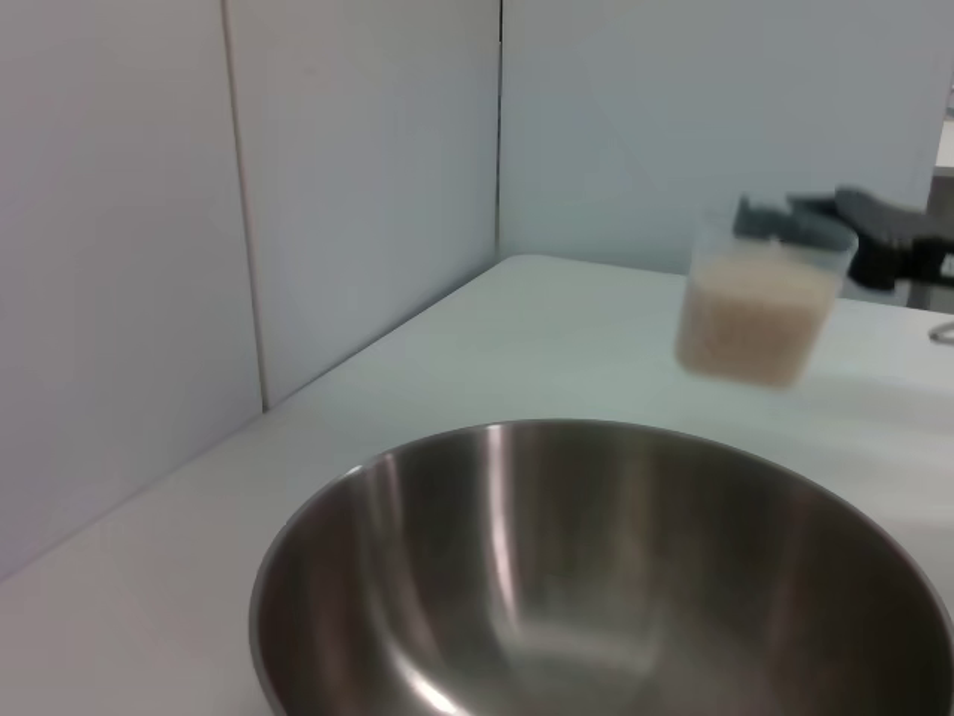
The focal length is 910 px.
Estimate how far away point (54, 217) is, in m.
0.43
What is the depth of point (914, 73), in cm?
75.0
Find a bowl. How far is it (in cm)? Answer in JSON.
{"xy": [544, 567], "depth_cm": 40.8}
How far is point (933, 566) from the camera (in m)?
0.45
